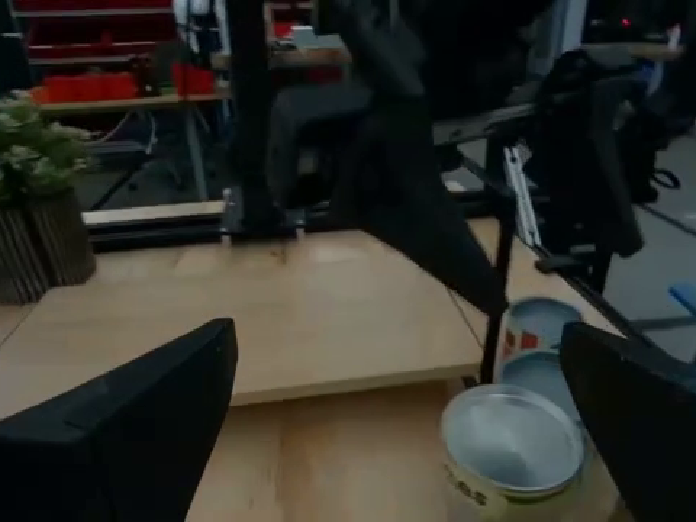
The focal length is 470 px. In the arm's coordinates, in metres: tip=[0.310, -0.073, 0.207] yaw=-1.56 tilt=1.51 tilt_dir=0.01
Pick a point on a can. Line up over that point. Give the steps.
Can: pixel (512, 444)
Going straight down, the gripper lands: below the picture
Error right in the picture ≈ 0.060 m
Error up in the picture ≈ 0.086 m
Picture right, in the arm's axes = (cos(yaw), sin(yaw)) = (cos(-1.56), sin(-1.56)) = (0.011, -1.000)
Picture up, in the arm's axes = (-sin(yaw), cos(yaw)) = (1.000, 0.011)
Move = error right × picture right + error up × picture up = 0.060 × (0.011, -1.000) + 0.086 × (1.000, 0.011) = (0.087, -0.059) m
Target = tip + move = (0.310, -0.073) + (0.087, -0.059) = (0.397, -0.132) m
Length of the move = √(0.087² + (-0.059)²) = 0.105 m
Lined up before the move (within 0.02 m)? 0.105 ≥ 0.02, so no
